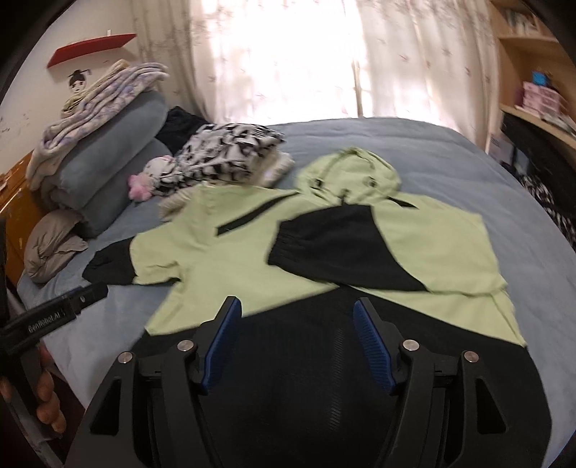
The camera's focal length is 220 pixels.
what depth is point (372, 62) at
From where the picture was taken, point (372, 62) is about 42.9 inches away.

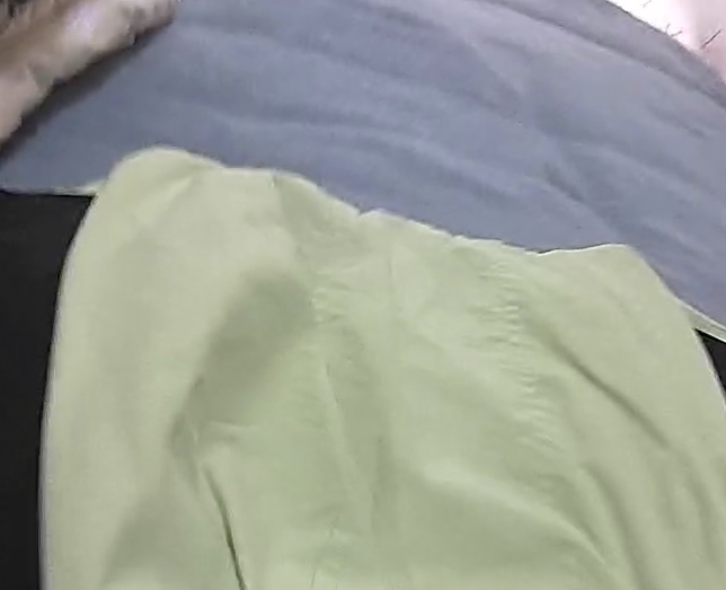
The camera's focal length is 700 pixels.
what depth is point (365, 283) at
From where the picture was taken, point (365, 283) is about 11.0 inches away.

